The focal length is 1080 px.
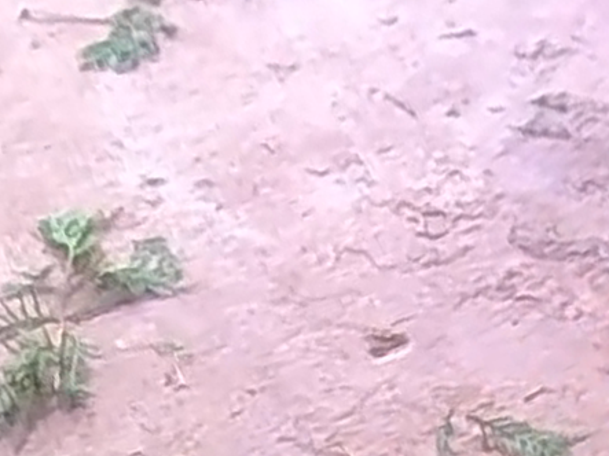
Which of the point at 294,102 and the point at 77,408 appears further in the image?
the point at 294,102

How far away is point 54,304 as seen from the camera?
2.449 ft

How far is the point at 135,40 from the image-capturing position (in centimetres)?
103.7

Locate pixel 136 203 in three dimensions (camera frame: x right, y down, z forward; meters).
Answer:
(-0.131, -0.019, 0.840)

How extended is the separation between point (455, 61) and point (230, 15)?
0.784ft

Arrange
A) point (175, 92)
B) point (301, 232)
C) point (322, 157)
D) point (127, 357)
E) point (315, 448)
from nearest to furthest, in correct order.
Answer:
point (315, 448), point (127, 357), point (301, 232), point (322, 157), point (175, 92)

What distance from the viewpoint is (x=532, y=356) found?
69.1 centimetres

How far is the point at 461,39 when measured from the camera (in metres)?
1.033

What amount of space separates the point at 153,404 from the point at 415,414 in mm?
163

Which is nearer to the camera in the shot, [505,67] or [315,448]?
[315,448]

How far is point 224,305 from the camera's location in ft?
2.415

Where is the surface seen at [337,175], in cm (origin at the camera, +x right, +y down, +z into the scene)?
(2.6, -4.2, 85.9)

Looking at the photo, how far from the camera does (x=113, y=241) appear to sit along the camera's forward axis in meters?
0.800

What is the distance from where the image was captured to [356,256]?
0.772m

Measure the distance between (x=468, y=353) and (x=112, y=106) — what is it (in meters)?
0.420

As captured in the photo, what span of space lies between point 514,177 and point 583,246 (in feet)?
0.312

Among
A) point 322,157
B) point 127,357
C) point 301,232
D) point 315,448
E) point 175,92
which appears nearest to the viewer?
point 315,448

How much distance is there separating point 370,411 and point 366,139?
302 mm

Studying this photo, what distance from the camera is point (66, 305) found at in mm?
746

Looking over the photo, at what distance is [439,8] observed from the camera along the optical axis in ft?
3.532

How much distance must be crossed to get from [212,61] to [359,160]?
219mm

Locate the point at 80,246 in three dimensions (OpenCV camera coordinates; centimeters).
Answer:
(-16.3, 1.4, 78.7)

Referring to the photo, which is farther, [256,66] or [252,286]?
[256,66]
